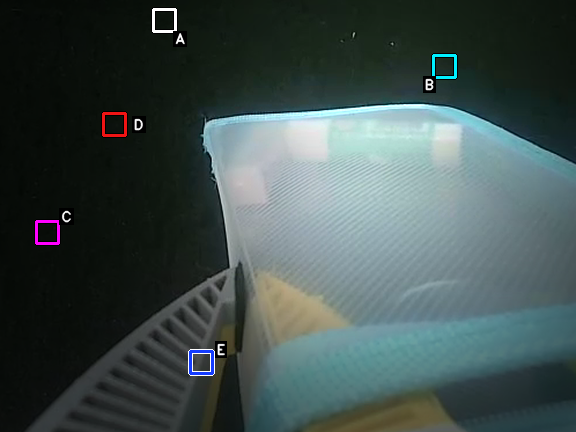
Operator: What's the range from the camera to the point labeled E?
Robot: About 0.10 m
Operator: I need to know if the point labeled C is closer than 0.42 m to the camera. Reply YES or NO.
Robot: YES
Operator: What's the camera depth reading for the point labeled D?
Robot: About 0.34 m
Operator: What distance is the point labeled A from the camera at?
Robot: About 0.35 m
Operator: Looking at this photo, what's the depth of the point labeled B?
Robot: About 0.33 m
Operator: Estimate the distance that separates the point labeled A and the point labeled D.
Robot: About 0.08 m
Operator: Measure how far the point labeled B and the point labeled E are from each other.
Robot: About 0.29 m
